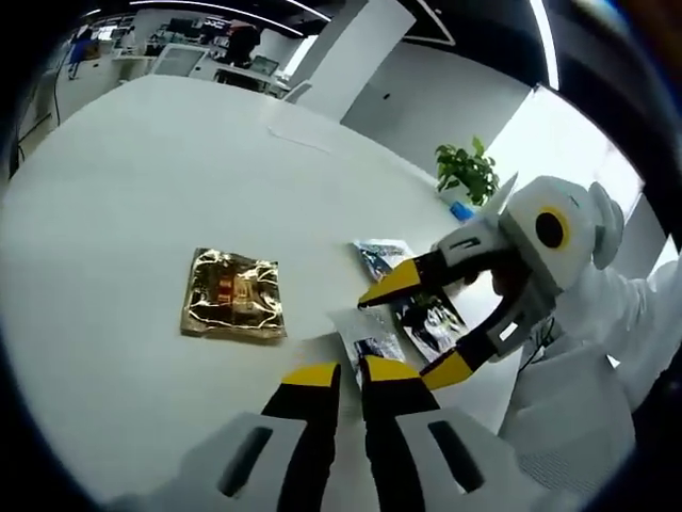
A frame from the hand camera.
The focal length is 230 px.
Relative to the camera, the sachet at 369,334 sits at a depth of 16.4 cm.
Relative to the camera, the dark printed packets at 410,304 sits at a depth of 22.2 cm.
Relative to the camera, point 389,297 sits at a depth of 15.6 cm.
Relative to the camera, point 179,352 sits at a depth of 8.7 cm.
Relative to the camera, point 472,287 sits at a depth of 38.0 cm.
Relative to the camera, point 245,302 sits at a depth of 13.1 cm.
